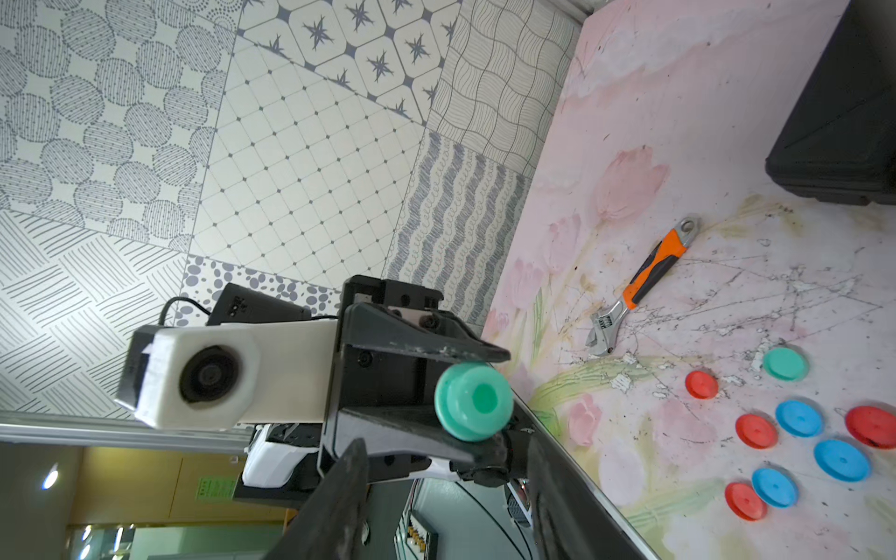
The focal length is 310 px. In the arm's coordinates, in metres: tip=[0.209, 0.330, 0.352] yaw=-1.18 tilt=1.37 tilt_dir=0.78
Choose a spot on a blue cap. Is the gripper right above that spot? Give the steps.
Blue cap: pixel (773, 485)
Going straight down, the gripper lands at: (467, 455)
Gap right in the image ≈ -0.050 m, ignoring height (the point only appears right of the landing spot because of the viewpoint)
Gap up in the image ≈ 0.015 m, ignoring height (the point only appears below the landing spot because of the viewpoint)
Image right, in the arm's axes = (cos(yaw), sin(yaw)) = (cos(-1.18), sin(-1.18)) = (0.381, -0.925)
Image up, in the arm's axes = (-sin(yaw), cos(yaw)) = (0.925, 0.381)
Move = gap right * image right + gap up * image up = -0.050 * (0.381, -0.925) + 0.015 * (0.925, 0.381) = (-0.005, 0.052) m
New position = tip + move = (0.209, 0.330) + (-0.005, 0.052) = (0.204, 0.382) m
Distance to move = sqrt((-0.005)^2 + 0.052^2) = 0.052 m
Lined up (within 0.02 m)? 0.052 >= 0.02, so no
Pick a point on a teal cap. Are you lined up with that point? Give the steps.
Teal cap: pixel (474, 393)
Going straight down, the gripper lands at: (467, 455)
Gap right in the image ≈ 0.014 m
Gap up in the image ≈ 0.013 m
Image right, in the arm's axes = (cos(yaw), sin(yaw)) = (cos(-1.18), sin(-1.18)) = (0.381, -0.925)
Image up, in the arm's axes = (-sin(yaw), cos(yaw)) = (0.925, 0.381)
Move = gap right * image right + gap up * image up = 0.014 * (0.381, -0.925) + 0.013 * (0.925, 0.381) = (0.017, -0.008) m
New position = tip + move = (0.209, 0.330) + (0.017, -0.008) = (0.226, 0.322) m
Distance to move = sqrt(0.017^2 + (-0.008)^2) = 0.019 m
Lined up (within 0.02 m)? 0.019 < 0.02, so yes
